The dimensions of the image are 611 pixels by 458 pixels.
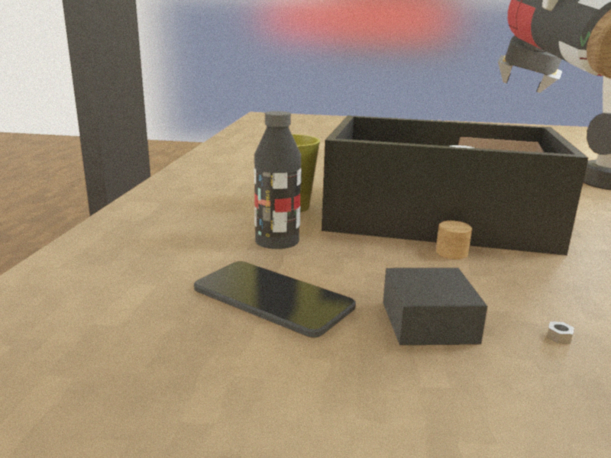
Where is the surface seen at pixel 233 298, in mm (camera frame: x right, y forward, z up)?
(-68, 503, -65)

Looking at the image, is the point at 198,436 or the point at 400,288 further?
the point at 400,288

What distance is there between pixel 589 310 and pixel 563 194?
157 mm

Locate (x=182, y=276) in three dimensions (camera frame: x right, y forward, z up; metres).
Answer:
(-0.129, 0.561, -0.050)

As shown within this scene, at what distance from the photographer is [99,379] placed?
15.65 inches

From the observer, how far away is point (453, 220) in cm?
65.2

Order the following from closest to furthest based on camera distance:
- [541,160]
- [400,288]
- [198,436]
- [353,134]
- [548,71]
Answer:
1. [198,436]
2. [400,288]
3. [541,160]
4. [353,134]
5. [548,71]

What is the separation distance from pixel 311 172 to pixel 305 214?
60 millimetres

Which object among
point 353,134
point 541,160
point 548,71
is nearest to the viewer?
point 541,160

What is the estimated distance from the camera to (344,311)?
0.486 m

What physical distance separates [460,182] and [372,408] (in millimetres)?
345

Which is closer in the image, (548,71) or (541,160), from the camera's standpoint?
(541,160)

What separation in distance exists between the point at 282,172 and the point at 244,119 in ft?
3.030

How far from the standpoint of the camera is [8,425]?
1.151 ft

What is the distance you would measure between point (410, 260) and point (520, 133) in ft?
1.016

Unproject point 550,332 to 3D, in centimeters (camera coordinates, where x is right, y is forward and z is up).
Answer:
(21.3, 46.2, -9.0)

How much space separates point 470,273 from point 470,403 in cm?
22.5

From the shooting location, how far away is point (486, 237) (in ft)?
2.134

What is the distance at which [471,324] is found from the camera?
445 millimetres

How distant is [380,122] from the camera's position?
0.816m

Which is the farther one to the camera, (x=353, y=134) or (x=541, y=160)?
(x=353, y=134)

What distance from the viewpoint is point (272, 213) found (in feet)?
2.031

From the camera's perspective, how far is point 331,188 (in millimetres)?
671
